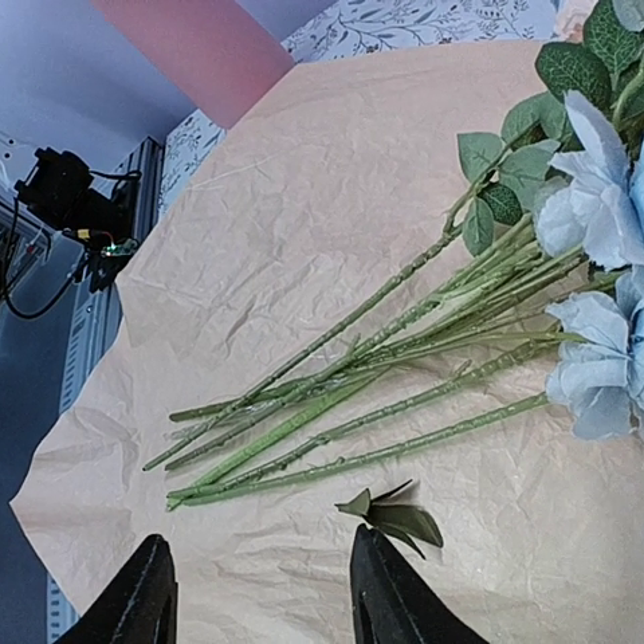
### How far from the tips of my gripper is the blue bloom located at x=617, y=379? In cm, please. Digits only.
12.9

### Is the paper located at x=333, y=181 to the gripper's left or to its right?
right

